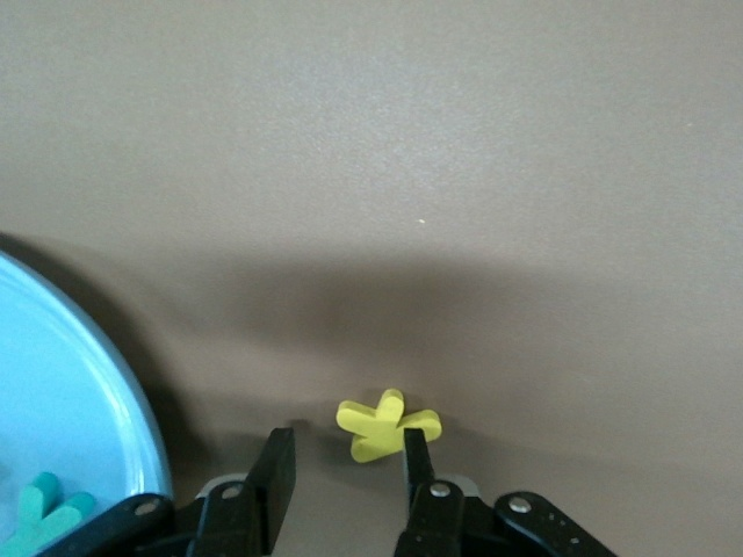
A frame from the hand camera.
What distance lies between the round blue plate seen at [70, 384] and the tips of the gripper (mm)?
103 mm, roughly.
